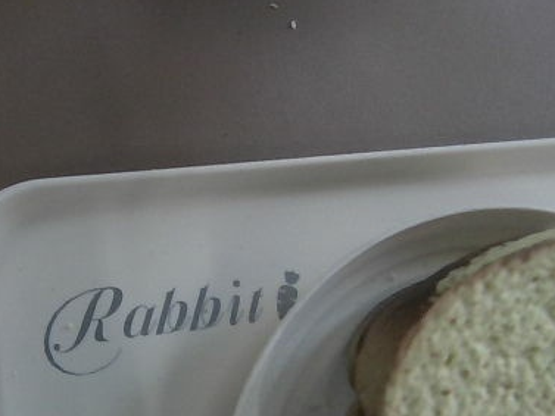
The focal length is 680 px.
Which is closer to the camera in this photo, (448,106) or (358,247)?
(358,247)

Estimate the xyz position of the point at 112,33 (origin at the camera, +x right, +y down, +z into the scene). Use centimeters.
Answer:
(-6.0, -6.3, 24.8)

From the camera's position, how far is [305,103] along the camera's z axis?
0.849ft

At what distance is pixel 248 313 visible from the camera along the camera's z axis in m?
0.235

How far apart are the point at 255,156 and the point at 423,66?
0.078m

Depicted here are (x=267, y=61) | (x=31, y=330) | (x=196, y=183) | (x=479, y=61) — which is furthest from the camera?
(x=479, y=61)

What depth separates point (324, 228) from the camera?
0.248 meters

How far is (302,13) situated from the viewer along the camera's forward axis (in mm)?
267

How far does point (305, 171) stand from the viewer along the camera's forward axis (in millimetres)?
246

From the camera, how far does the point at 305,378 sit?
228mm

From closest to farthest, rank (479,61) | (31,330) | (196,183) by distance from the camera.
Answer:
(31,330) → (196,183) → (479,61)

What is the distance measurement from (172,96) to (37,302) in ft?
0.285

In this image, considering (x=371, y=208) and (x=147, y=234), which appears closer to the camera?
(x=147, y=234)

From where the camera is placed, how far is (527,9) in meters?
0.292

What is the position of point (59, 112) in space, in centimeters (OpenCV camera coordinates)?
(-7.6, -3.3, 23.6)

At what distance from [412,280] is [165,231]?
3.48 inches

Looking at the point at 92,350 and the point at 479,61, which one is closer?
the point at 92,350

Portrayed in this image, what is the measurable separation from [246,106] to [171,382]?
0.337 ft

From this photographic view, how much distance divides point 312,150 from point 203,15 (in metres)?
0.065

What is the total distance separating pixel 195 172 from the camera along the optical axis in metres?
0.235

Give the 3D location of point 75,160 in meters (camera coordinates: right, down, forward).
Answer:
(-0.070, -0.016, 0.234)

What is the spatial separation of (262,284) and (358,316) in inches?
1.36

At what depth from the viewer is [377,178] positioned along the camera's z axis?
0.256 meters
